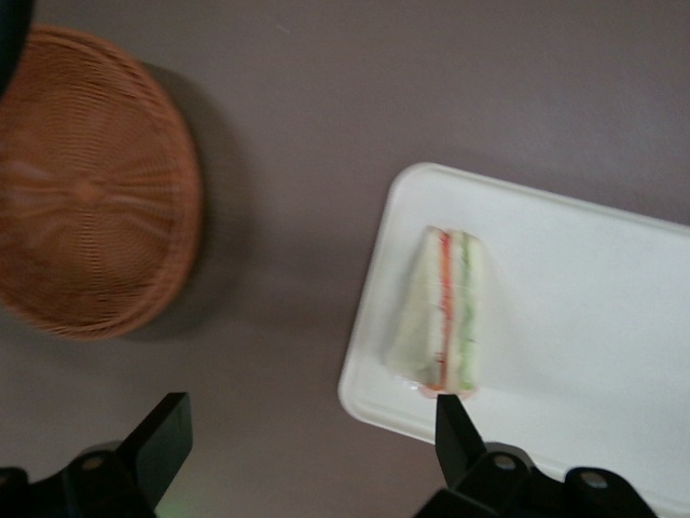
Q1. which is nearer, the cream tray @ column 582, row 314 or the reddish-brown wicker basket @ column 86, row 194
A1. cream tray

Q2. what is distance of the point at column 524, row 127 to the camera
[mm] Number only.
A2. 360

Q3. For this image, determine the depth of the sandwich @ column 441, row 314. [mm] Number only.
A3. 398

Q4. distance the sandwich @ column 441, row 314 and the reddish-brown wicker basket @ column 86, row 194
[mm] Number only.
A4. 384

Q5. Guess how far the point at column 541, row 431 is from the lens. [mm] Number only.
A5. 402

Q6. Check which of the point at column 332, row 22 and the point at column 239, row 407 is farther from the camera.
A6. point at column 239, row 407

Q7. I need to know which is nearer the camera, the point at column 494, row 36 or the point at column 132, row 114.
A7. point at column 494, row 36

